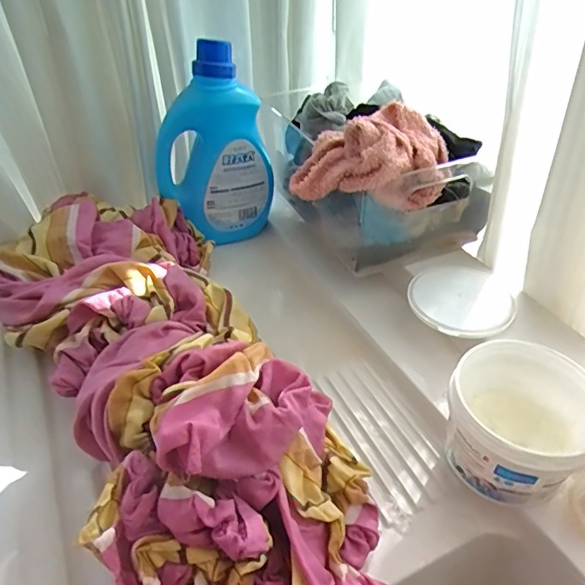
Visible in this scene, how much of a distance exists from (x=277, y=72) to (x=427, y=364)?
541 millimetres

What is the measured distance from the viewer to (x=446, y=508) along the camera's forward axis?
46.8cm

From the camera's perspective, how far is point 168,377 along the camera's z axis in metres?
0.418

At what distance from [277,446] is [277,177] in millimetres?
504

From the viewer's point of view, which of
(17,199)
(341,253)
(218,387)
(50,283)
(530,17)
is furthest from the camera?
(17,199)

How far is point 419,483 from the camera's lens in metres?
0.485

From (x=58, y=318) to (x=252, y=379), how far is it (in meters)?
0.269

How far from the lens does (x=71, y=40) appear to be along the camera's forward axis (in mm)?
610

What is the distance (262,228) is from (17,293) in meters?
0.376

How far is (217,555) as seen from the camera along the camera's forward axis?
370 millimetres

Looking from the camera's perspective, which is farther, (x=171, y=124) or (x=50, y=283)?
(x=171, y=124)

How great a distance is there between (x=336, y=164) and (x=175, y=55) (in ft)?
1.129

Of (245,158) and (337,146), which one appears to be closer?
(337,146)

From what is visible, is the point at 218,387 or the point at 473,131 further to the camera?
the point at 473,131

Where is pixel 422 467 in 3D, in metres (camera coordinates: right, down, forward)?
(0.129, 0.175, 0.497)

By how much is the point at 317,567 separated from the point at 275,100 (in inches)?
28.60

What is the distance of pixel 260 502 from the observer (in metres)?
0.384

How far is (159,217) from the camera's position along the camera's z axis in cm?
68.3

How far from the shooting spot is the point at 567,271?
0.540m

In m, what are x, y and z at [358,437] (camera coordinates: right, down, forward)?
(0.069, 0.151, 0.516)

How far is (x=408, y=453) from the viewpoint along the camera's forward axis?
507 mm

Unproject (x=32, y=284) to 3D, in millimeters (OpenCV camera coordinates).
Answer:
(-301, -9, 577)

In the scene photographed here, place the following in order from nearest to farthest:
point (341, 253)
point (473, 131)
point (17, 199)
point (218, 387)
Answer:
1. point (218, 387)
2. point (341, 253)
3. point (17, 199)
4. point (473, 131)
